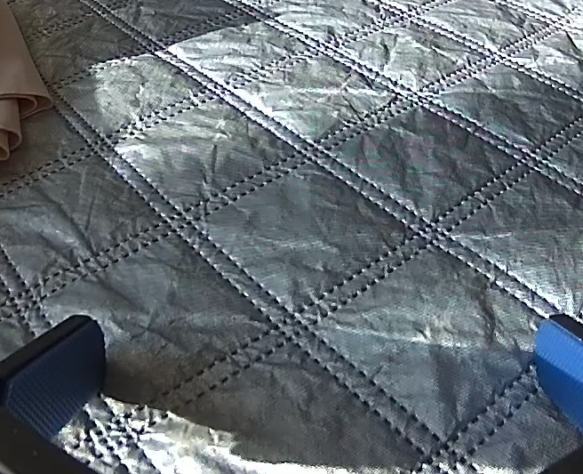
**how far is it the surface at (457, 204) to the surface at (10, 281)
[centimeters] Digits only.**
13.3

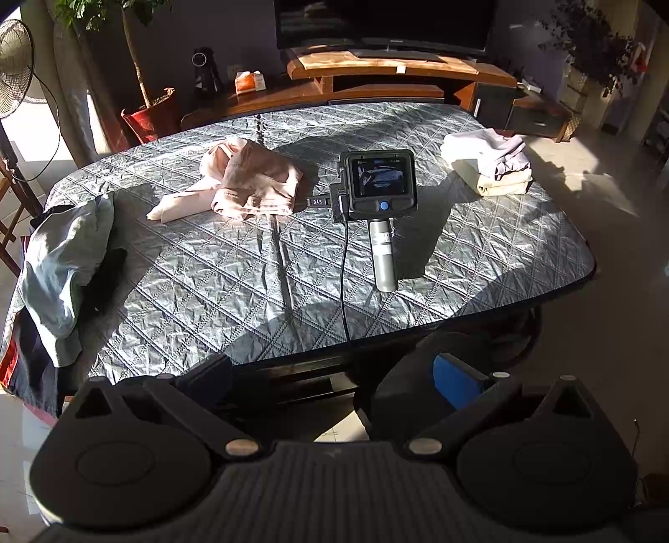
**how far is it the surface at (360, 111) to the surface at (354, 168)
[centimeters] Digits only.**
50.3

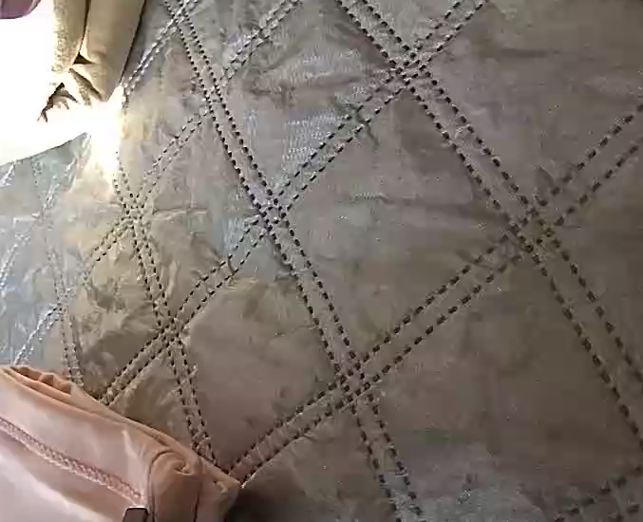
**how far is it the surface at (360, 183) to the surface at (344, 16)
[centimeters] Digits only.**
4.9

